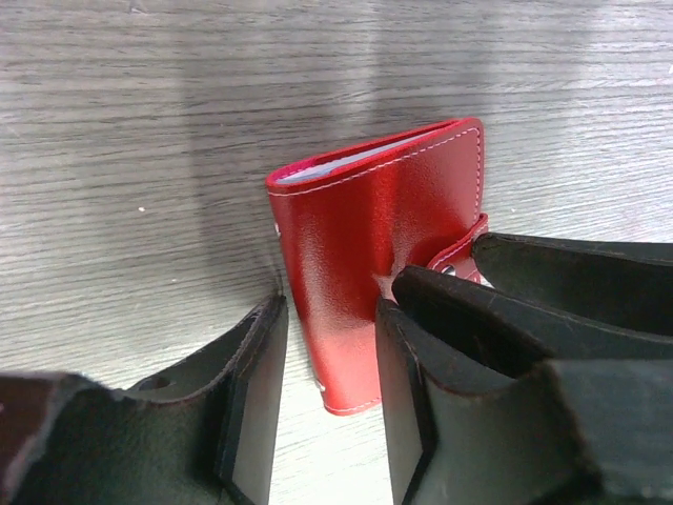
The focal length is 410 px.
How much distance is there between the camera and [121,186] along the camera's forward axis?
0.373 feet

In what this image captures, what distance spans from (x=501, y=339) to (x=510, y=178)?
0.308 feet

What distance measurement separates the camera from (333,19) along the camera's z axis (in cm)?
11.5

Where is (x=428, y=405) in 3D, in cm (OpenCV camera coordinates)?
(1.5, 2.4, 6.6)

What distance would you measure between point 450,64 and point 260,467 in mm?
132

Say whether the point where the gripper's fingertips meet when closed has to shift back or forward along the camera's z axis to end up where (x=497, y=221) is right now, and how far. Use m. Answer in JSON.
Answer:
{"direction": "forward", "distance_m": 0.029}

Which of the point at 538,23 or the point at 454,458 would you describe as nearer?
the point at 454,458

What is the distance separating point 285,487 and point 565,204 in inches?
7.61

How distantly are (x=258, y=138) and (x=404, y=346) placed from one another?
0.07 m

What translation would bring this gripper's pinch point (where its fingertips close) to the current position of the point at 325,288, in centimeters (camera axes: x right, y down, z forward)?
(-0.1, -0.7, -1.1)

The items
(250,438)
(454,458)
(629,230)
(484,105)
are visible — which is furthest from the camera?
(629,230)

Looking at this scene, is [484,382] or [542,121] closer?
[484,382]

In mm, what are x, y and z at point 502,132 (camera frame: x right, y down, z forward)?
(63, -47, 157)

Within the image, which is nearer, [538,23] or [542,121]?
[538,23]

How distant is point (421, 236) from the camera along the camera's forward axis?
144 millimetres

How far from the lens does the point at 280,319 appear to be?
0.419ft

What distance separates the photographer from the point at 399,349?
9.4 cm

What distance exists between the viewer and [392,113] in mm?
136

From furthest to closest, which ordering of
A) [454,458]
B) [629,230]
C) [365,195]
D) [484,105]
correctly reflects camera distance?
1. [629,230]
2. [484,105]
3. [365,195]
4. [454,458]

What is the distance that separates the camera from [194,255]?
0.13 meters

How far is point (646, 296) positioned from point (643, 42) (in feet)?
0.38

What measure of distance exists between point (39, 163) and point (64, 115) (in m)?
0.01

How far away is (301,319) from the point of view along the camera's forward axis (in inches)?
5.81

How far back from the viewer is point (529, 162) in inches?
6.67

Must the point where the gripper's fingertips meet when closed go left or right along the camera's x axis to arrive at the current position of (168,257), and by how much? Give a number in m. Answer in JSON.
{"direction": "left", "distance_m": 0.049}

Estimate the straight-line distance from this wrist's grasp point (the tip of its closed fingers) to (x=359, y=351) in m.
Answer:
0.02

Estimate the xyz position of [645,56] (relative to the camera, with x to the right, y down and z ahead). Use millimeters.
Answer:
(126, -82, 168)
